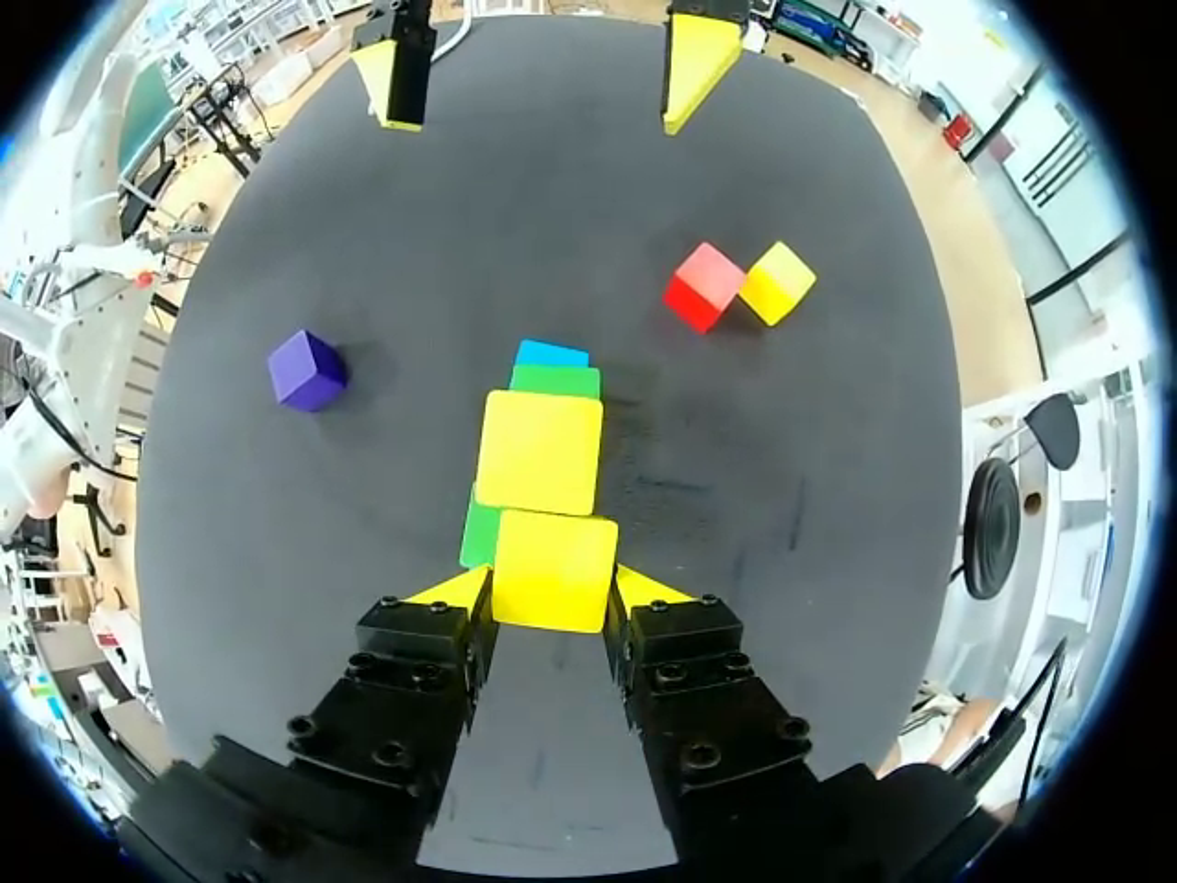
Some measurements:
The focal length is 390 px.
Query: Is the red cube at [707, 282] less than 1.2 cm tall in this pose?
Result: No.
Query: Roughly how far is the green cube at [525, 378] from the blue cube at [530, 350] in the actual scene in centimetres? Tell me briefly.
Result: Roughly 3.9 cm.
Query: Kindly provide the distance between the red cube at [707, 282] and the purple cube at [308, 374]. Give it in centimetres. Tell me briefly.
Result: Roughly 20.3 cm in a straight line.
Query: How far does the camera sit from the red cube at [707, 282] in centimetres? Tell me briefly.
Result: Approximately 17.2 cm.
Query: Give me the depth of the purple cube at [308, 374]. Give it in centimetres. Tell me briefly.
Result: It's 16.3 cm away.
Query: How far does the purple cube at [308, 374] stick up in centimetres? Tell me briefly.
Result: I'd say 3.0 cm.
